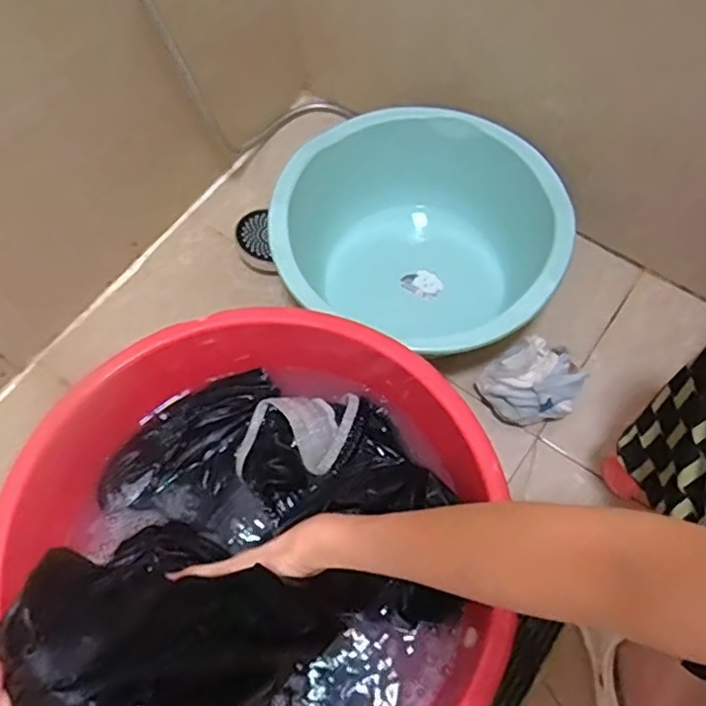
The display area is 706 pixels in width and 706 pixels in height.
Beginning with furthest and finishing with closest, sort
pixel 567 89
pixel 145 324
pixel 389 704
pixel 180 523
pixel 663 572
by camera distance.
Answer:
pixel 145 324 > pixel 567 89 > pixel 180 523 > pixel 389 704 > pixel 663 572

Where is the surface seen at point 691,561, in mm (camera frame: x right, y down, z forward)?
(161, 99, 296)

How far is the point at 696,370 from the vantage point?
557mm

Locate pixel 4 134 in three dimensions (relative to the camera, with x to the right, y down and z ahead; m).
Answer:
(-0.368, -0.230, 0.659)

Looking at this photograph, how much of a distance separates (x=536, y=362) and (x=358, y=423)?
0.238 metres

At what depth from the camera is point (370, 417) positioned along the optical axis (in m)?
0.734

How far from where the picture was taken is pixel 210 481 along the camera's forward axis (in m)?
0.719

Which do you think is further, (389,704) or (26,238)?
(26,238)

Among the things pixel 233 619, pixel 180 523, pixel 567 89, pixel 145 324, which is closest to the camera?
pixel 233 619

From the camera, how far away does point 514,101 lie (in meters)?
0.842

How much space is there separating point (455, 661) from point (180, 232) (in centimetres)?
71.7

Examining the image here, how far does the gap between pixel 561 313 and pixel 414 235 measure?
258 mm

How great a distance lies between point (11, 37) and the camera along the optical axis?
0.632 metres

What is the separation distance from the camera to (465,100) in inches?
34.95

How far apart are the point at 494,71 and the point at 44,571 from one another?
76.4 centimetres

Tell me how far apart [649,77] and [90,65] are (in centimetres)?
65.6

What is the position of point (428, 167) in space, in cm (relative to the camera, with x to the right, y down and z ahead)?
(10.5, -25.8, 86.9)

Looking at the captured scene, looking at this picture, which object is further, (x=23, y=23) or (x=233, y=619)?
(x=23, y=23)

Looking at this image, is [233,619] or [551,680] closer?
[233,619]

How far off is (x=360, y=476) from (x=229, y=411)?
0.626 ft

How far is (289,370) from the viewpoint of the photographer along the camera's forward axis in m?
0.753

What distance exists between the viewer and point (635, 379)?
0.855m

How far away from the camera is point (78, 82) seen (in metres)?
0.724
